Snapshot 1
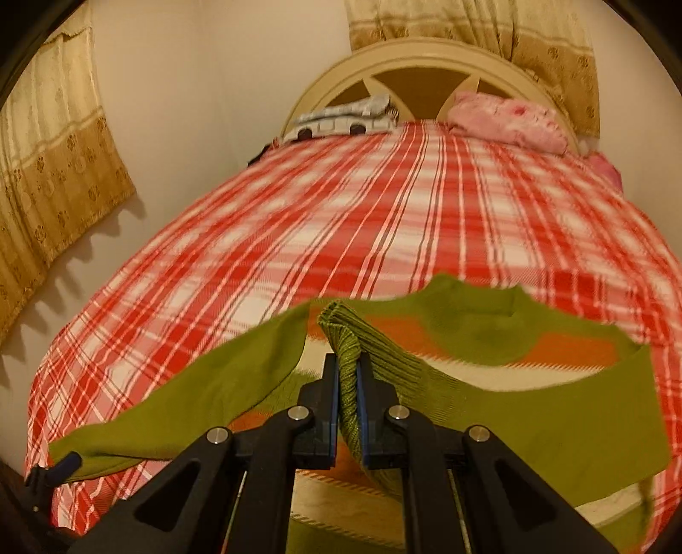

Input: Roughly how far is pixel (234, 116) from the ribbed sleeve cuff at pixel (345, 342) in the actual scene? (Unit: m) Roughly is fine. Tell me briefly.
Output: About 2.14 metres.
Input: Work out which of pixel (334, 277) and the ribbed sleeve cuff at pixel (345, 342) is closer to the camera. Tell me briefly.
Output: The ribbed sleeve cuff at pixel (345, 342) is in front.
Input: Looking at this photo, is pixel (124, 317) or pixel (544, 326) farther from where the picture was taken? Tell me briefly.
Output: Pixel (124, 317), it's more distant.
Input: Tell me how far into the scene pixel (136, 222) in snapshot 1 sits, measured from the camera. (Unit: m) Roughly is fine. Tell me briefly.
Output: It's about 1.14 metres away.
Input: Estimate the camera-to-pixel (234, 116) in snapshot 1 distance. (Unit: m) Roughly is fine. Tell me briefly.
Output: 1.53 metres or so.
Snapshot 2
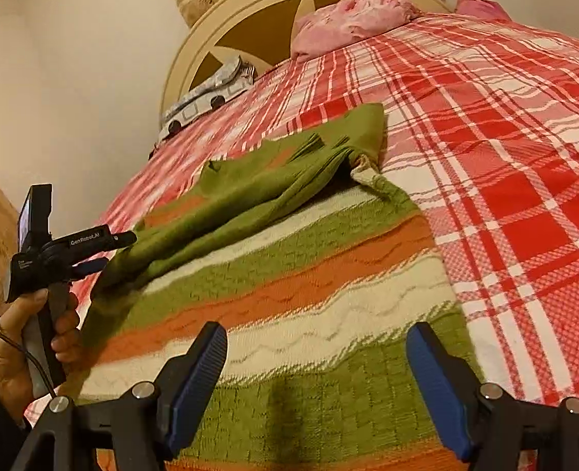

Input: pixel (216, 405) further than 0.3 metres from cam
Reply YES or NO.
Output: NO
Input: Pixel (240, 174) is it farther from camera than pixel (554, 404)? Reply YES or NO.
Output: YES
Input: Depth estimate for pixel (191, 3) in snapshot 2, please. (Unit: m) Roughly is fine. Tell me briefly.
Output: It's 1.38 metres away.
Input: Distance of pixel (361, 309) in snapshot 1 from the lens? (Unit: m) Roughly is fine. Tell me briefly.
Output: Roughly 0.28 metres from the viewpoint.
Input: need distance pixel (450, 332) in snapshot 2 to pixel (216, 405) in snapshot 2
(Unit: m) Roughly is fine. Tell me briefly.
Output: About 0.12 metres apart.
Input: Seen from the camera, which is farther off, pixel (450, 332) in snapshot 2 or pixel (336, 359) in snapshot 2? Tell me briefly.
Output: Pixel (336, 359) in snapshot 2 sits farther back.
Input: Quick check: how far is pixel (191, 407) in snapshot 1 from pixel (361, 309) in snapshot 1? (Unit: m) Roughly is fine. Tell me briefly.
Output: It's about 0.21 metres.
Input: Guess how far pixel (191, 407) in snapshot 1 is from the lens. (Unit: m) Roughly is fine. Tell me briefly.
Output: I'd estimate 0.22 metres.
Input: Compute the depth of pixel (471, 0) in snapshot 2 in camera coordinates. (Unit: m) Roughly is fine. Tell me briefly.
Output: About 1.02 metres.
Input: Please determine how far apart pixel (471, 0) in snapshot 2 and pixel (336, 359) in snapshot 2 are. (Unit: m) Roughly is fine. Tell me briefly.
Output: The distance is about 1.73 metres.
